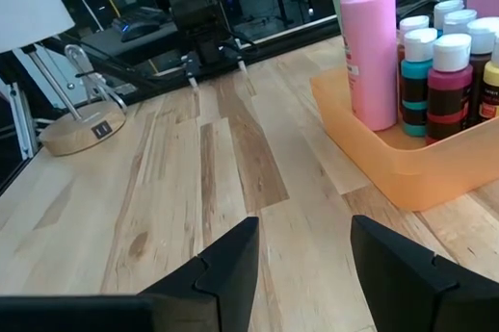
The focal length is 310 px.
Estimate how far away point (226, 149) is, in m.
0.40
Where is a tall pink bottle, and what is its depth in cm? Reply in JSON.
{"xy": [367, 14], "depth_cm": 27.5}
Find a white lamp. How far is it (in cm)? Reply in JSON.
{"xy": [10, 24], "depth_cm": 41.9}
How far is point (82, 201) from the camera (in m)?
0.39
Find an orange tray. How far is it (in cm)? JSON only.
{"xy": [423, 174], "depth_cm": 21.8}
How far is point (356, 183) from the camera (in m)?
0.29
